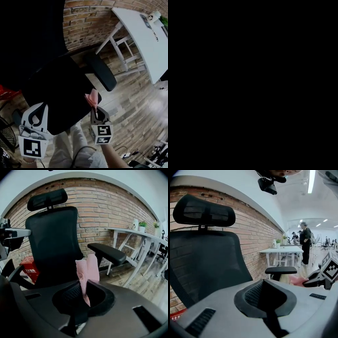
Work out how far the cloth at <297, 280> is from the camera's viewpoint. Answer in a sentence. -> The distance between the lens and the cloth at <297, 280> is 195 millimetres.
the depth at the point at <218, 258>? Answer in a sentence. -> The distance between the lens and the point at <218, 258> is 315 millimetres.
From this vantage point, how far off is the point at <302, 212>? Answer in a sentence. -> In camera coordinates, the point at <302, 212> has a depth of 1749 millimetres.
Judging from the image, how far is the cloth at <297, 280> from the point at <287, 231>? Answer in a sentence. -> Measured point to point, the cloth at <297, 280> and the point at <287, 231> are 4233 millimetres apart.
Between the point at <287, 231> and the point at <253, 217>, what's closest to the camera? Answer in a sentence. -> Out of the point at <287, 231> and the point at <253, 217>, closest to the camera is the point at <253, 217>.
